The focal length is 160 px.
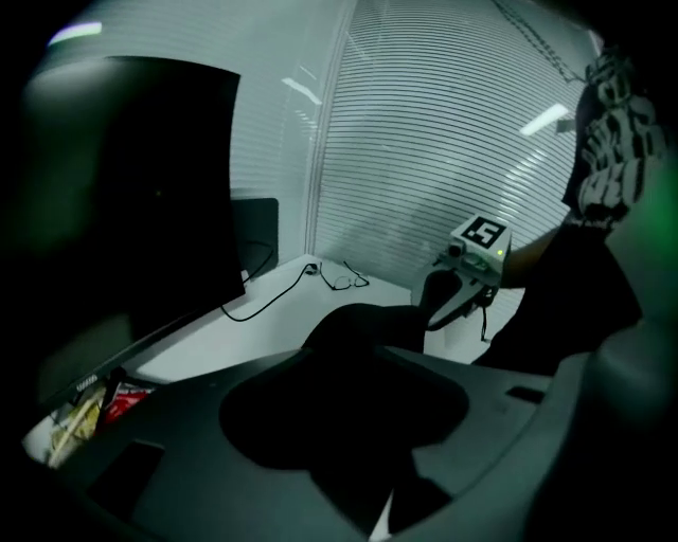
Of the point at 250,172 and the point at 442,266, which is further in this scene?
the point at 250,172

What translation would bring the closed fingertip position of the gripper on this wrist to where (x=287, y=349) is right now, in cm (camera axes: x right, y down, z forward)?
(-11.9, 11.1, 19.0)

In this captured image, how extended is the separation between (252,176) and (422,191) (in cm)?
54.1

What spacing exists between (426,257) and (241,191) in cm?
64.8

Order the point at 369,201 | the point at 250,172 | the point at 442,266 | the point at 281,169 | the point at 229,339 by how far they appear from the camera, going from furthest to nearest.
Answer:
the point at 369,201 > the point at 281,169 > the point at 250,172 > the point at 229,339 > the point at 442,266

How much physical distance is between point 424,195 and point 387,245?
0.226 meters

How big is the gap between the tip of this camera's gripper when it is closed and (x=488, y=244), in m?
0.223

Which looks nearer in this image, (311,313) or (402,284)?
(311,313)

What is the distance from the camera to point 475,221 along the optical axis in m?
0.205

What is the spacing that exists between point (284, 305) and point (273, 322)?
66 millimetres

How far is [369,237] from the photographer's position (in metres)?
0.627

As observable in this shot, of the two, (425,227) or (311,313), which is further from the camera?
(425,227)

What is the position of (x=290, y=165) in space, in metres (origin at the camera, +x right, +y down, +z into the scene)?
(-0.181, -0.371, 0.495)

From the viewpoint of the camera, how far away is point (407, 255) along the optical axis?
0.586 metres

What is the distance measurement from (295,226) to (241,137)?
381 millimetres

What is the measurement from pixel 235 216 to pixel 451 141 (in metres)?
0.686

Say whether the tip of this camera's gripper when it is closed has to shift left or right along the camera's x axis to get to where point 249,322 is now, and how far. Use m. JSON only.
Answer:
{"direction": "left", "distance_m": 0.227}

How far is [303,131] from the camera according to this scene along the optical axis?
0.470m

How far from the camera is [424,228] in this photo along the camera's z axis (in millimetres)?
524

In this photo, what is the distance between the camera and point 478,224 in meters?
0.199

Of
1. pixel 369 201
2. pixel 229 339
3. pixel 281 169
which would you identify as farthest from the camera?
pixel 369 201

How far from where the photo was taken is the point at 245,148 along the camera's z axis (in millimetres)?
331

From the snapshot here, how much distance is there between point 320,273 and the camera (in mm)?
601

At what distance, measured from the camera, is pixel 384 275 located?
65.7 cm

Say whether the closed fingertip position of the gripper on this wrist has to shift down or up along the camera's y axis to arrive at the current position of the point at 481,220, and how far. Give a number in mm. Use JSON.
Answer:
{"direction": "up", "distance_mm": 131}

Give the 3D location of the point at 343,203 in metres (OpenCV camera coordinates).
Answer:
(0.007, -0.269, 0.620)

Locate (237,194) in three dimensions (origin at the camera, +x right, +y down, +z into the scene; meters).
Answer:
(-0.289, -0.211, 0.375)
